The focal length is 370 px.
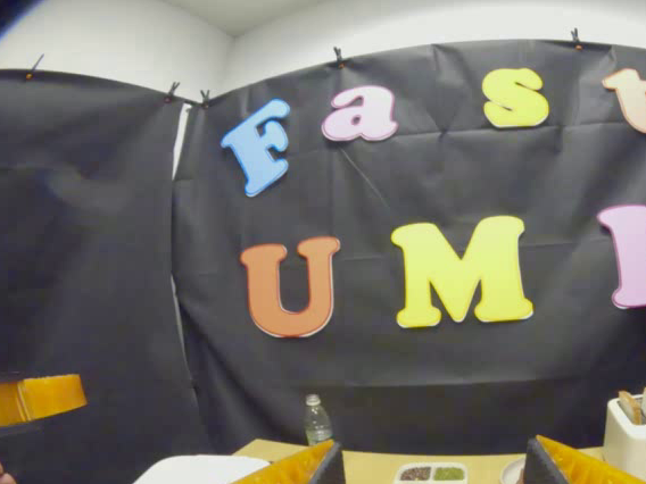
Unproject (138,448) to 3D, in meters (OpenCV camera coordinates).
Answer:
(-0.697, 0.703, 0.928)

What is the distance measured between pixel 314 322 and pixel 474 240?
19.84 inches

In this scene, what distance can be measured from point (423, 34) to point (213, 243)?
1.110 meters

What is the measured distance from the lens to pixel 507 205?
0.877 m

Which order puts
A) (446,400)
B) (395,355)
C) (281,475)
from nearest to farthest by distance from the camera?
(281,475), (446,400), (395,355)

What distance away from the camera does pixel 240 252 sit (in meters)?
1.111

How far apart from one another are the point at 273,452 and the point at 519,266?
87.6cm

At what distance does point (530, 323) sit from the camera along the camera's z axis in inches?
30.06

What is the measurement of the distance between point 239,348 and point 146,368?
0.341 m

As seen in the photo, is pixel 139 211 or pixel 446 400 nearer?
pixel 446 400

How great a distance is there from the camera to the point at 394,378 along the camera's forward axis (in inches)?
34.09

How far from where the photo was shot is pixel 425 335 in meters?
0.867

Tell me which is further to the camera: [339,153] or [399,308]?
[339,153]

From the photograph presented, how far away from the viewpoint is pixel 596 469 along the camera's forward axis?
2.71 inches

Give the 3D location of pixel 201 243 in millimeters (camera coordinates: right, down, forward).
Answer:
(-385, -8, 1108)

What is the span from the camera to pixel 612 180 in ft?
2.481

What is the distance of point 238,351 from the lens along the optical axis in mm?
1031

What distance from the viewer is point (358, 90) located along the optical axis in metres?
1.106

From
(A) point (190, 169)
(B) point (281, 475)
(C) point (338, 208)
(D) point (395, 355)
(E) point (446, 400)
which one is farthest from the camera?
(A) point (190, 169)

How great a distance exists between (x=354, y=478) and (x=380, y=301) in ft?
1.687

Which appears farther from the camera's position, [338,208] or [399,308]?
[338,208]

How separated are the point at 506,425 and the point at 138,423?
113.6 centimetres

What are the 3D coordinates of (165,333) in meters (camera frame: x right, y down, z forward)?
(-0.513, 0.289, 1.041)
